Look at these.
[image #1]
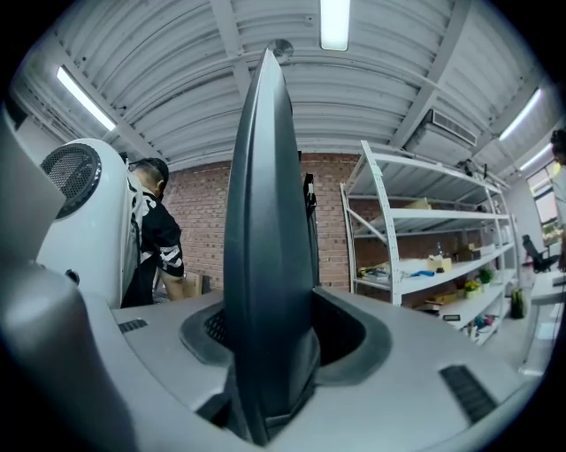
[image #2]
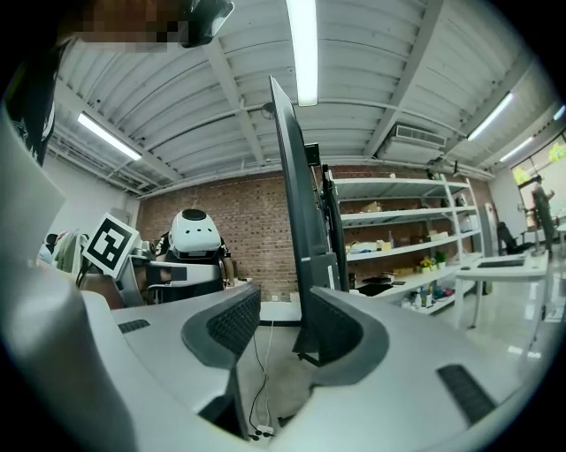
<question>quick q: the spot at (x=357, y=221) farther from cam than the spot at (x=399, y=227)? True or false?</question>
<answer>false</answer>
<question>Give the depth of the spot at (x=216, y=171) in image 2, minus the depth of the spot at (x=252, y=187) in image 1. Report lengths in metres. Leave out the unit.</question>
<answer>2.19</answer>
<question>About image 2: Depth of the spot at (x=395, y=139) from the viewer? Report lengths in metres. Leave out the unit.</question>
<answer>1.46</answer>
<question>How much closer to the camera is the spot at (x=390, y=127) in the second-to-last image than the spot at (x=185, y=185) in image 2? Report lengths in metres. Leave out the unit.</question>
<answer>1.02</answer>
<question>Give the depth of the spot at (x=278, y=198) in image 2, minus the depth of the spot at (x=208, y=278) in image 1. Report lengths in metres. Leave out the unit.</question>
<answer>0.96</answer>
